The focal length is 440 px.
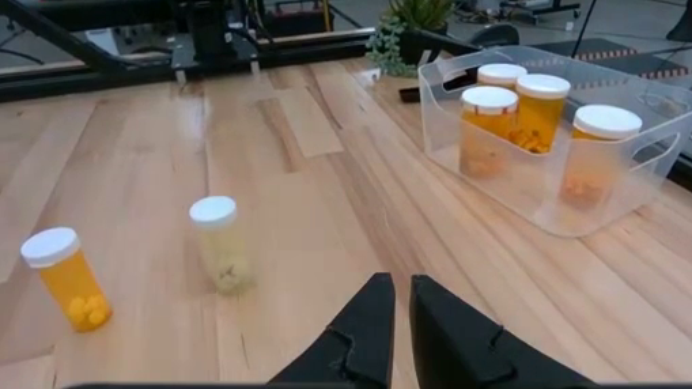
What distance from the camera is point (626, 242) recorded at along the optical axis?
12.37 inches

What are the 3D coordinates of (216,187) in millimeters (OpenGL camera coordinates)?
(-119, 7, -413)

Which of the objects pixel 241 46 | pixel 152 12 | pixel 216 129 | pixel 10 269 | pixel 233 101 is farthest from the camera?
pixel 152 12

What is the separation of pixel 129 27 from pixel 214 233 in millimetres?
935

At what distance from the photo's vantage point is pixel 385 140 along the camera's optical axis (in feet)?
1.567

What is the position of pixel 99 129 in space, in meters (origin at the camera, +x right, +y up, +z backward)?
(-0.294, 0.077, -0.540)

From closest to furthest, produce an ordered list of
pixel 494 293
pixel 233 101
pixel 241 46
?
1. pixel 494 293
2. pixel 233 101
3. pixel 241 46

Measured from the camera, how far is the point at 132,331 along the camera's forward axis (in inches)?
10.68

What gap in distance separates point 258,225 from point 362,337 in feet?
0.978

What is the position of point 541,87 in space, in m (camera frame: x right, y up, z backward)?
(0.173, 0.094, -0.384)

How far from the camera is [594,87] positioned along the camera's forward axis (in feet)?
1.361

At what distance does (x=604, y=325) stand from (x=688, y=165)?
19.9 cm

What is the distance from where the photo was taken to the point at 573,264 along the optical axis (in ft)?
0.981

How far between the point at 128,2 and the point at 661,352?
1.114m

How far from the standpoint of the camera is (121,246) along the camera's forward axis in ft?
1.129

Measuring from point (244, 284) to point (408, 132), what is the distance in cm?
27.0

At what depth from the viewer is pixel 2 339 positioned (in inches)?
10.69

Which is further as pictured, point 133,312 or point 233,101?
point 233,101

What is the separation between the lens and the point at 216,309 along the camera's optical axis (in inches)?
11.18

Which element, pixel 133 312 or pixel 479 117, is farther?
pixel 479 117

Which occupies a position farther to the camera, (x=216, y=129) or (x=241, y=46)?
(x=241, y=46)

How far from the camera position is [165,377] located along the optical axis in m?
0.243

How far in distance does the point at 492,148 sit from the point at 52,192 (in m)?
0.402
